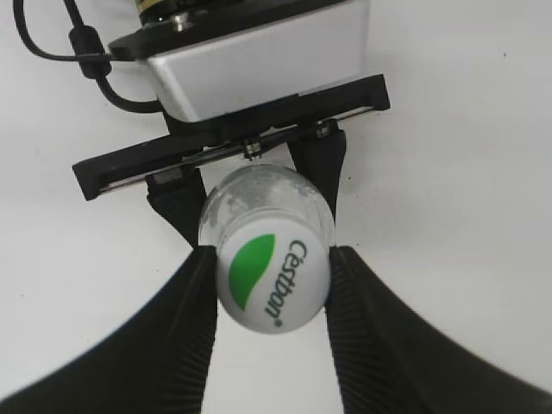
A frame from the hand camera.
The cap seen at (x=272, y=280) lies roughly 0.8 centimetres from the fingertips.
